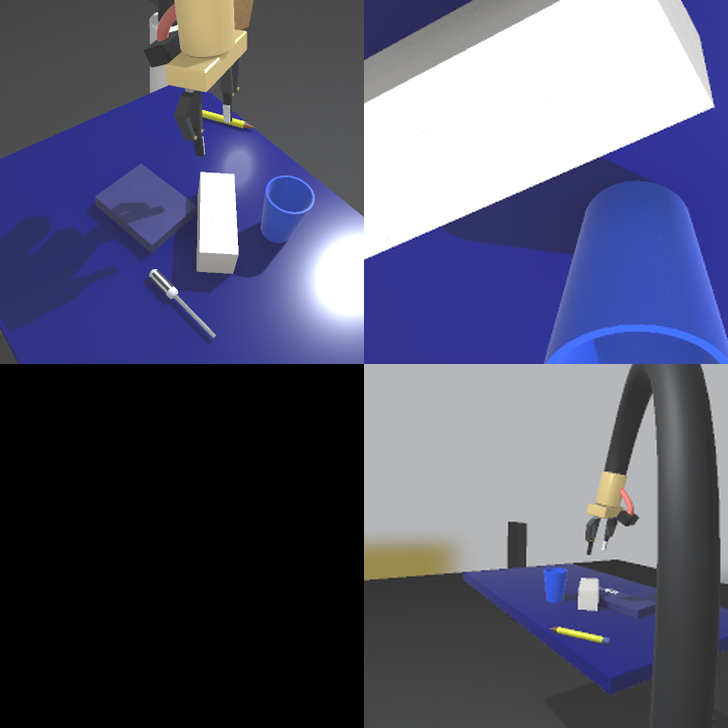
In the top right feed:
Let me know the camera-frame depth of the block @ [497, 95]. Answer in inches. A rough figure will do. approximately 8 inches
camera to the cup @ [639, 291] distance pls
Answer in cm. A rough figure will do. approximately 21 centimetres
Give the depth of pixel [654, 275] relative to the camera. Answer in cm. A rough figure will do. approximately 22 centimetres
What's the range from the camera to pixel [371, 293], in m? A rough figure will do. approximately 0.33 metres
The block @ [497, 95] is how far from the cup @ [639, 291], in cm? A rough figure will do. approximately 8 centimetres
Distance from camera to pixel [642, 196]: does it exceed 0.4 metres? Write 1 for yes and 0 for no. 0
